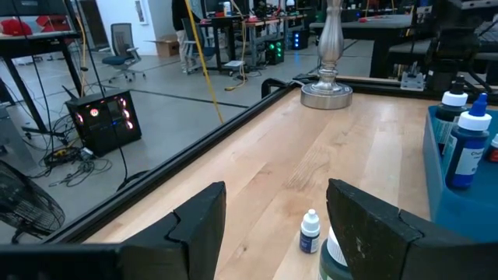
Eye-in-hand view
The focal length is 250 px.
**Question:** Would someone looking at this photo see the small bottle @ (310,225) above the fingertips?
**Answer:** No.

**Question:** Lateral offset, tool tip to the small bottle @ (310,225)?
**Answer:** Right 1.8 inches.

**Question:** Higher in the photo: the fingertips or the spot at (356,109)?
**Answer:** The spot at (356,109).

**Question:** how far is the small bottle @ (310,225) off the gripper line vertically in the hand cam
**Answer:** Down 3.8 inches.

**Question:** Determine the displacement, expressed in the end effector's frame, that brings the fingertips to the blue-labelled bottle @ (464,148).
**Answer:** Right 9.3 inches; down 1.9 inches; forward 6.8 inches.

